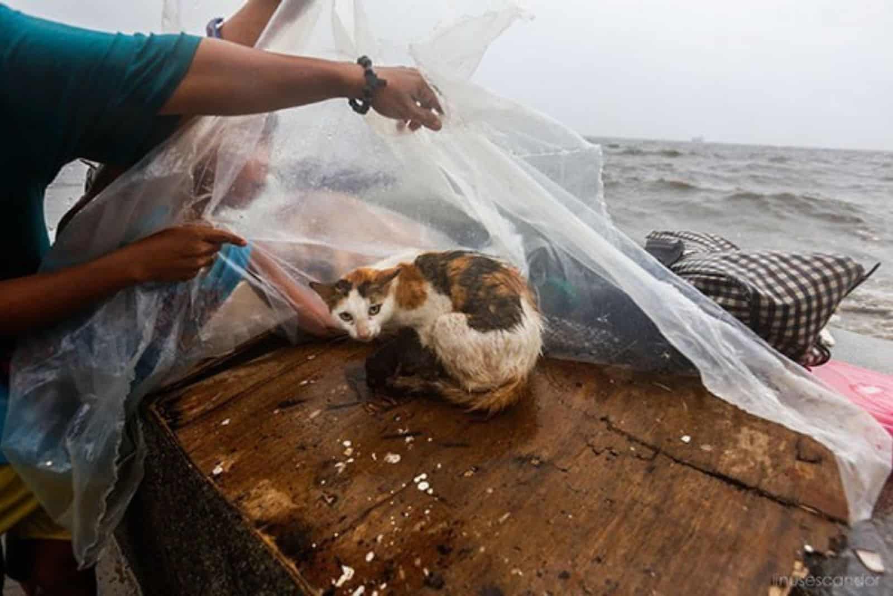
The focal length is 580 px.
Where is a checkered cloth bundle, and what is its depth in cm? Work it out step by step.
Pixel: (766, 287)
Endpoints: (646, 244), (833, 313)
Apparent span = √((833 - 646)² + (313 - 244)²) = 199 px
Actual span ≈ 32.0 cm
Distance = focal length · actual span / apparent span = 580 · 32.0 / 199 = 93.3 cm
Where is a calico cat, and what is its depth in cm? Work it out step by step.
Pixel: (446, 324)
Endpoints: (315, 283), (538, 357)
Apparent span = √((538 - 315)² + (357 - 283)²) = 235 px
Actual span ≈ 34.5 cm
Distance = focal length · actual span / apparent span = 580 · 34.5 / 235 = 85.1 cm
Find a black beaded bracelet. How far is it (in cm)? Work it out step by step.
Pixel: (367, 87)
Endpoints: (361, 113), (370, 59)
Apparent span = √((370 - 361)² + (113 - 59)²) = 55 px
Actual span ≈ 6.7 cm
Distance = focal length · actual span / apparent span = 580 · 6.7 / 55 = 70.7 cm
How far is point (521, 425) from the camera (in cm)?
76.1
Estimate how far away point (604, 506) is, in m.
0.64
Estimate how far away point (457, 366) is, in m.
0.80
